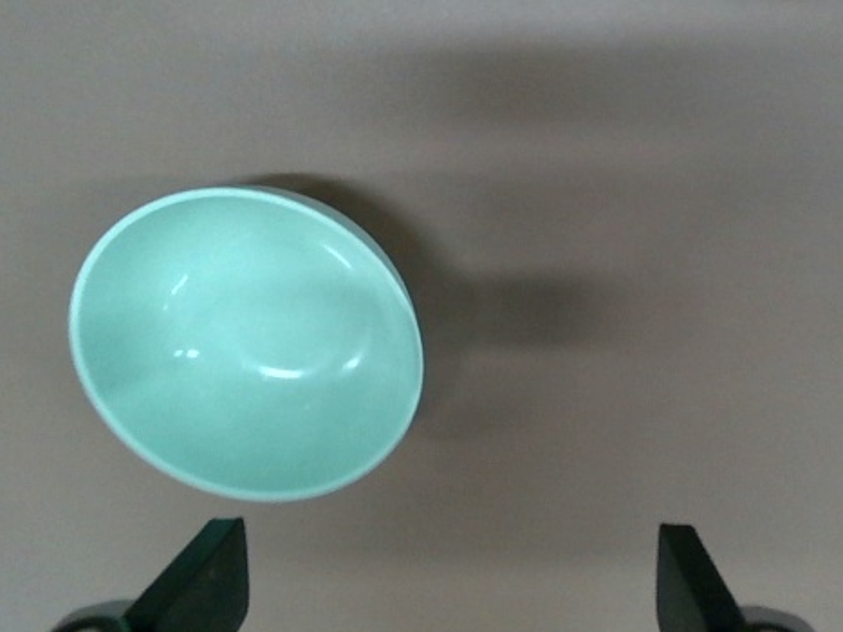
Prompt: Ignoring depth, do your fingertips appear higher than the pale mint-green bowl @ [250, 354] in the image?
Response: No

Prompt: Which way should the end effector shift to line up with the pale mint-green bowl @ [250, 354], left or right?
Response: Left

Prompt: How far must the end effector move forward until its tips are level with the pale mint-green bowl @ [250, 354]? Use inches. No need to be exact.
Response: ~6 in

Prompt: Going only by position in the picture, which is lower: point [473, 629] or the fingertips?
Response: Point [473, 629]

